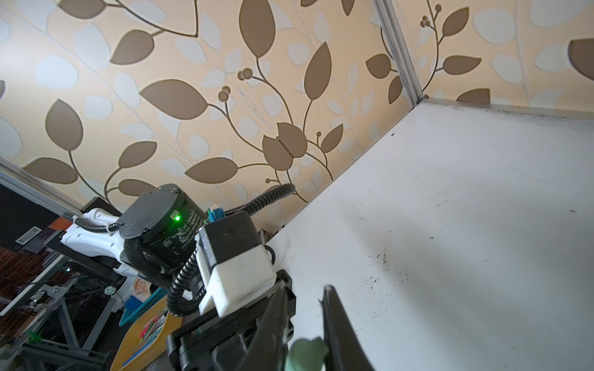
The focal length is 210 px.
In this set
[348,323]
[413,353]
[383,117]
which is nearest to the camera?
[348,323]

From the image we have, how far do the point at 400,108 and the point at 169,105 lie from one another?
76.1 centimetres

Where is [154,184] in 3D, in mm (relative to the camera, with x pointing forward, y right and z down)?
(622, -451, 11)

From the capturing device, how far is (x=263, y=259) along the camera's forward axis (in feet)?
0.40

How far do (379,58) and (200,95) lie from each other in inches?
22.40

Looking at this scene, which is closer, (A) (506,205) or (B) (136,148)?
(A) (506,205)

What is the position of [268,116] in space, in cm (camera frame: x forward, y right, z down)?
(64.7, -11.2, -18.7)

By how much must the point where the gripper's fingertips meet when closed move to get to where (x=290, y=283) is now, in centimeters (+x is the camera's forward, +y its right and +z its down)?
(10.8, -1.2, 4.4)

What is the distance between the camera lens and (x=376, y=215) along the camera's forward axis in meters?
0.52

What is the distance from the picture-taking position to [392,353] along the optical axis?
0.33 m

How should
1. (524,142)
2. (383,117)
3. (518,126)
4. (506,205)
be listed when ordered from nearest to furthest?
(506,205)
(524,142)
(518,126)
(383,117)

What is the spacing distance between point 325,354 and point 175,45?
669 millimetres

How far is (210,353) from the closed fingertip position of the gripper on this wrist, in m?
0.10

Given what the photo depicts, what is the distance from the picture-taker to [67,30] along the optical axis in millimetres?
456

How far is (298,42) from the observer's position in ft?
1.96

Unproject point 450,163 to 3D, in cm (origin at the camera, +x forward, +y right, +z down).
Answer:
(48.7, 34.0, -3.6)

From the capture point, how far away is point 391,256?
0.43m

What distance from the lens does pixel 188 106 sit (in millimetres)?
575

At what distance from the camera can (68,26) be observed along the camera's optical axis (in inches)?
17.88

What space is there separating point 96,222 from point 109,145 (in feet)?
1.00

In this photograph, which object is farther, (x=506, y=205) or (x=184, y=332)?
(x=506, y=205)

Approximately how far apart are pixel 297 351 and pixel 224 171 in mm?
653

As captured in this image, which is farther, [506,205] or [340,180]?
[340,180]

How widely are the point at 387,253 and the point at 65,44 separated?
82.6 cm

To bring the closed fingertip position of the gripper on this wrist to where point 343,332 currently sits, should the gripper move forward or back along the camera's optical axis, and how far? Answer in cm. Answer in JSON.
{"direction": "back", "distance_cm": 2.8}

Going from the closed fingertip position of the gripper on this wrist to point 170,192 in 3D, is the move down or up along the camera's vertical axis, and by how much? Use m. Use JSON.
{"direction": "up", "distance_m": 0.039}

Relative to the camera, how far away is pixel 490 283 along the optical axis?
312mm
